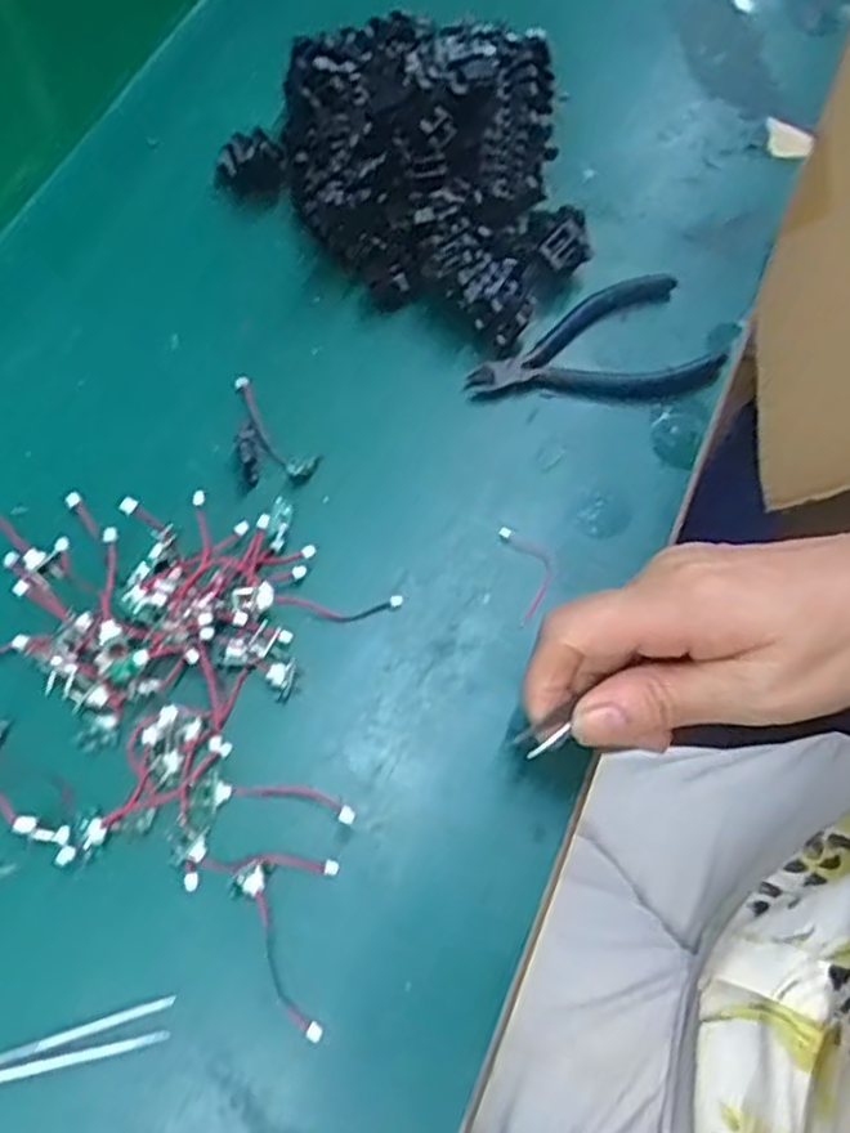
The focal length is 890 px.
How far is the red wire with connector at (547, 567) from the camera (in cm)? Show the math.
Edge pixels: (502, 526), (528, 621)
Real size parallel to the image plane ~ 4.2 cm
Size in pixels = sqrt((528 - 502)**2 + (621 - 526)**2) = 98 px
Distance = focal length * real size / size in pixels = 890 * 4.2 / 98 = 38.1 cm
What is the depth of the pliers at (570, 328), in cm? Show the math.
Edge pixels: (465, 389), (726, 354)
Real size parallel to the image plane ~ 12.2 cm
Size in pixels = sqrt((726 - 465)**2 + (389 - 354)**2) = 263 px
Distance = focal length * real size / size in pixels = 890 * 12.2 / 263 = 41.3 cm
